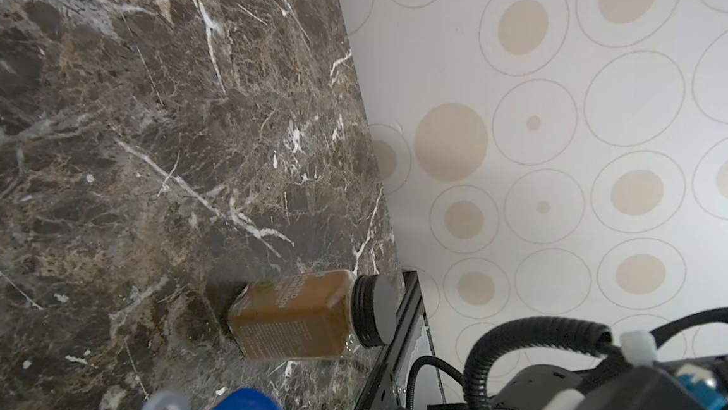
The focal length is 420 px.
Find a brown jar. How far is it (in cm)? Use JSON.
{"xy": [300, 316], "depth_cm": 26.5}
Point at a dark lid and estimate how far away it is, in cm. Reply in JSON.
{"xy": [376, 300], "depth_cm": 25.3}
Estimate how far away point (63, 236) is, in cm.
19.6
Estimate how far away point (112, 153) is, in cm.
22.4
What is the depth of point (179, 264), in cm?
25.6
